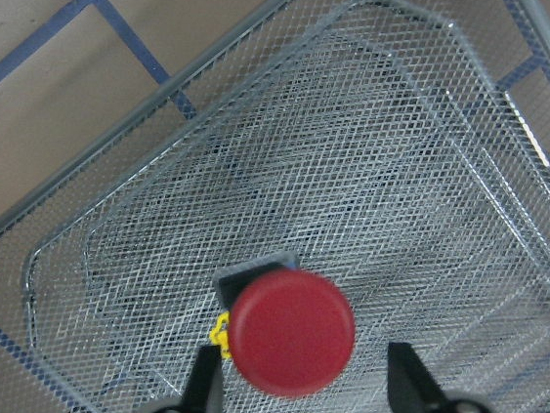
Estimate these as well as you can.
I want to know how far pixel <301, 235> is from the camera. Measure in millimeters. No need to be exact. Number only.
307
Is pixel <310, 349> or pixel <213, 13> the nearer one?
pixel <310, 349>
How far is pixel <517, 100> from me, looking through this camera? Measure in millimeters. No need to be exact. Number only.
347
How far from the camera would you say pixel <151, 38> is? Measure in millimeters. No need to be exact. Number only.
317
